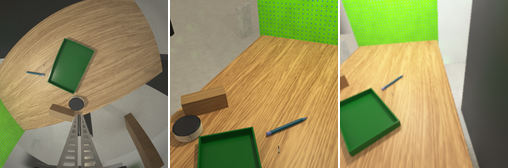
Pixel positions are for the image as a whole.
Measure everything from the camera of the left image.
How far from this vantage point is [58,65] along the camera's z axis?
385mm

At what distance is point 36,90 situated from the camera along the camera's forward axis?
0.429 m

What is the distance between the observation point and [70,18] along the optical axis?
0.312 meters

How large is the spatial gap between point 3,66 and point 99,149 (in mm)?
3040

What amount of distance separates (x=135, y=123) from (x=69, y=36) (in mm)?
1698

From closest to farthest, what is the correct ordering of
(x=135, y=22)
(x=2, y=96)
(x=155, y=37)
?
1. (x=135, y=22)
2. (x=2, y=96)
3. (x=155, y=37)

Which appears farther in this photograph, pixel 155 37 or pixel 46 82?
pixel 155 37

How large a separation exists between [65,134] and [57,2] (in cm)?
234.4

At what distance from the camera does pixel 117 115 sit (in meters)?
1.512

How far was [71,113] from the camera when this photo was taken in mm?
429

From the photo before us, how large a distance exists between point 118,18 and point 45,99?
64.8 centimetres

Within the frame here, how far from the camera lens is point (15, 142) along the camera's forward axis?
0.381m

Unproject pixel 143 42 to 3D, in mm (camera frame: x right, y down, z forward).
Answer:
(368, -252, 347)

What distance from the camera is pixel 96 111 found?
1461 mm

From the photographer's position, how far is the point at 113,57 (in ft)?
1.246

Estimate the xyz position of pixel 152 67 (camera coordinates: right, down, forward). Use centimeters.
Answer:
(46.2, -11.2, 39.2)

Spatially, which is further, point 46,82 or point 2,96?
point 2,96
